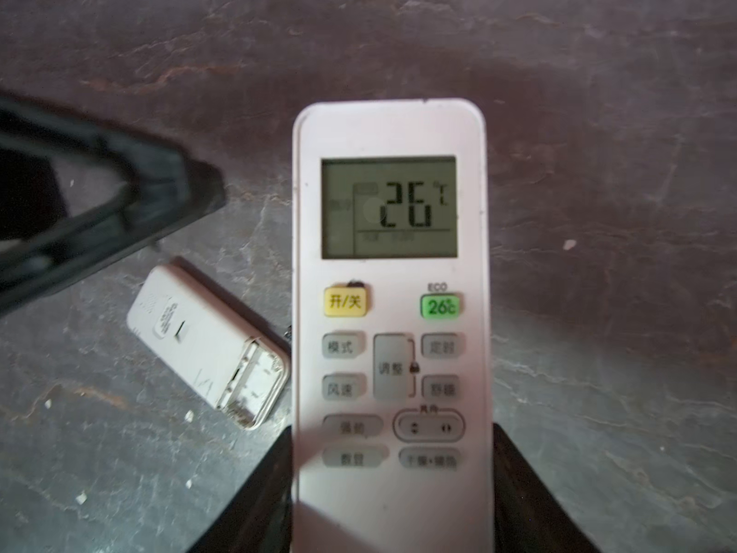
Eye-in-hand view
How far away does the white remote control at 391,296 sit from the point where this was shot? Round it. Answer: About 3 in.
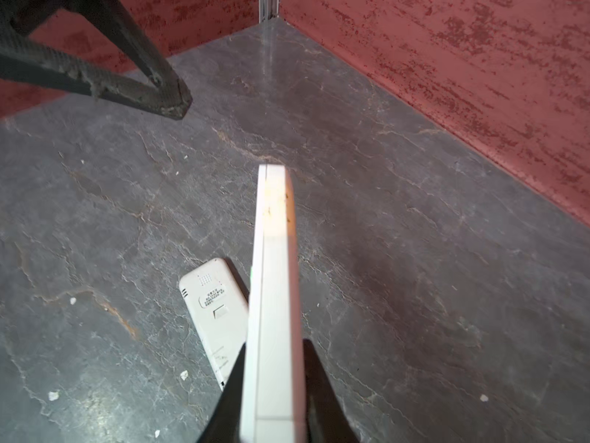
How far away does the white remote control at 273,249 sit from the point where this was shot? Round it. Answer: About 3 in.
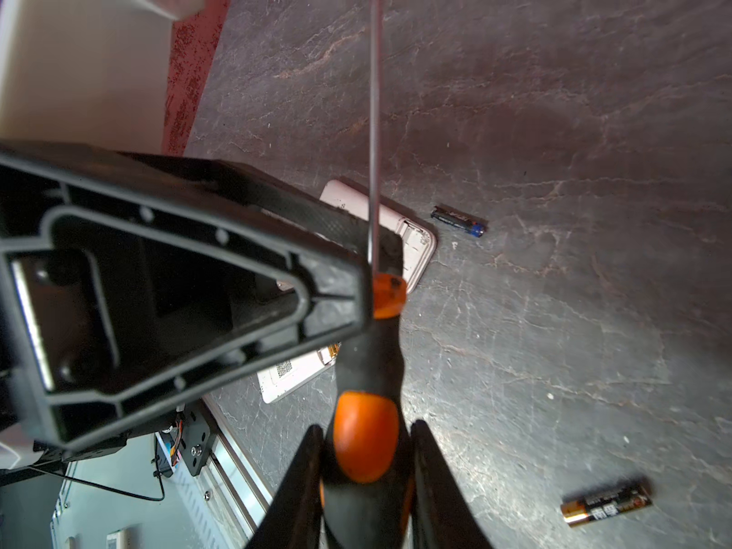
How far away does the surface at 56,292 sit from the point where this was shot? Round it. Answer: About 3 in.
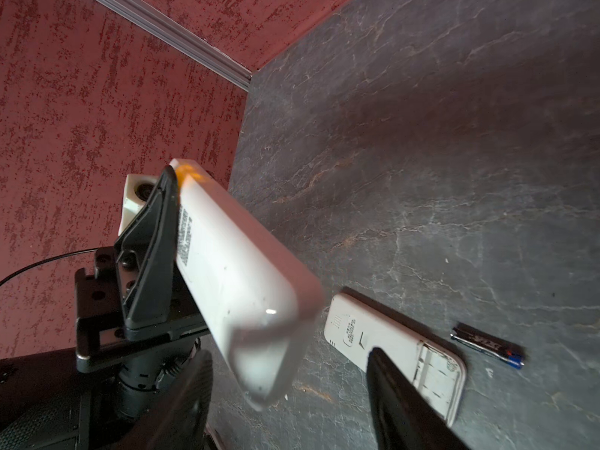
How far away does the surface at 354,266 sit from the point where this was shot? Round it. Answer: About 12 in.
